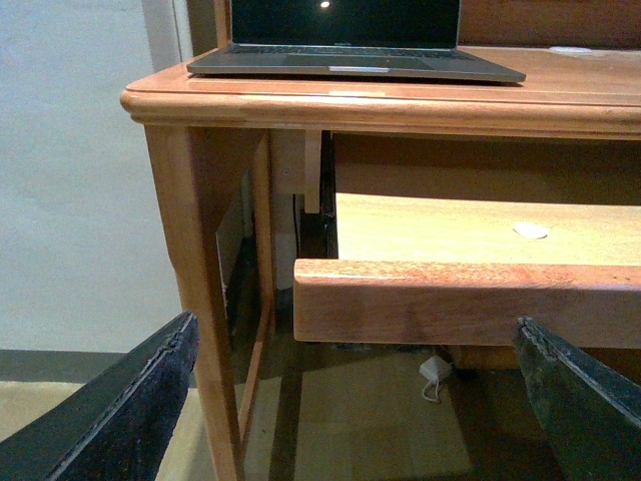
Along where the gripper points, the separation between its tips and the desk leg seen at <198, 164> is 25.8 centimetres.
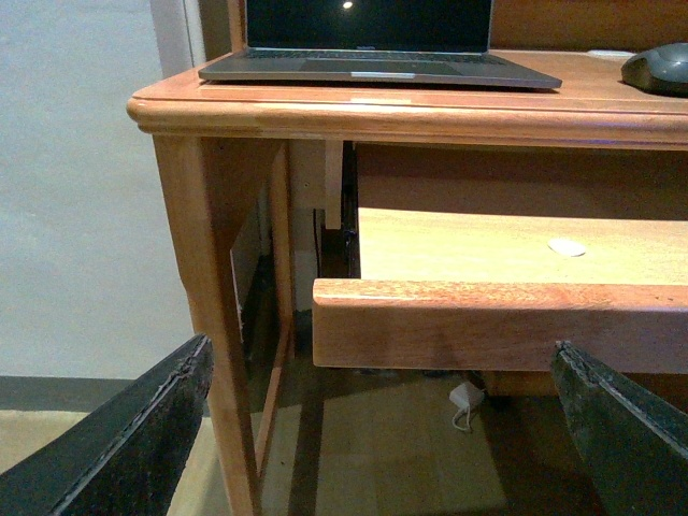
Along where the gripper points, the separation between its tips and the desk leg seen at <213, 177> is 26.2 centimetres.
